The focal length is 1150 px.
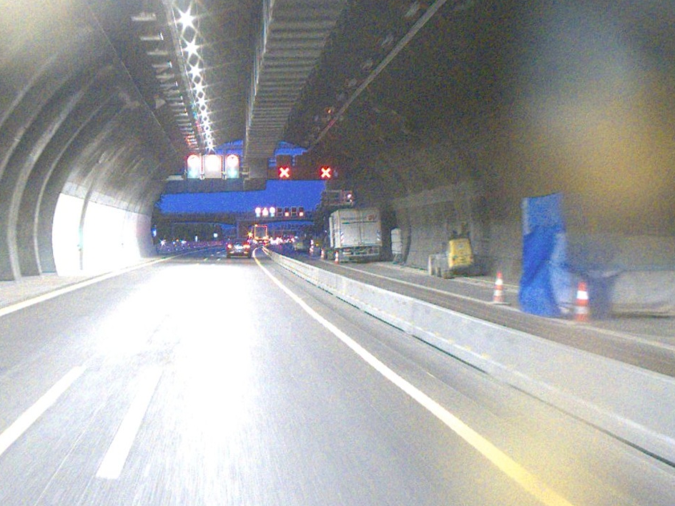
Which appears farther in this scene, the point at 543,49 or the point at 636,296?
the point at 543,49

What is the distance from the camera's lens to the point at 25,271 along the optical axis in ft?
126

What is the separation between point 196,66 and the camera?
42057 millimetres

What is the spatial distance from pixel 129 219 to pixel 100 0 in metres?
47.4

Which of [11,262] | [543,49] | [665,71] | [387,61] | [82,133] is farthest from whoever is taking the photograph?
[82,133]

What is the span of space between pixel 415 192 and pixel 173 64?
2588 cm

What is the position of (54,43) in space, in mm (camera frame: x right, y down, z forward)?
(-6935, -4914, 27829)

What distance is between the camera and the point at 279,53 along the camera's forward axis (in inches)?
1251

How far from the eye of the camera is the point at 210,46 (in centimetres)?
3936

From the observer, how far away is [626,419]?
29.9 ft

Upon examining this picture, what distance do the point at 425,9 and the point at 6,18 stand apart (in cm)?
1216

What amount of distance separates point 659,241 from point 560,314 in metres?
2.37

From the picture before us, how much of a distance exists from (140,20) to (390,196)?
141ft

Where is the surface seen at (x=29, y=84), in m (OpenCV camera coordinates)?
(-7.57, -3.96, 27.86)

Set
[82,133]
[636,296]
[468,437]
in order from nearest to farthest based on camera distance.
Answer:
[468,437], [636,296], [82,133]

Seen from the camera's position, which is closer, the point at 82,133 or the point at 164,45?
the point at 164,45

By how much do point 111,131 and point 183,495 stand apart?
39068 mm

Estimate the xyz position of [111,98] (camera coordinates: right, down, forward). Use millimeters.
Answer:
(-7686, -5030, 38767)

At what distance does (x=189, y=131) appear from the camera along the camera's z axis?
203 feet

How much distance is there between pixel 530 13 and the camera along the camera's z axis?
2770cm

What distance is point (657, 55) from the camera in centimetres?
2449

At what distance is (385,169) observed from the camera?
65569mm

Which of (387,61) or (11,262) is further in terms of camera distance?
(387,61)
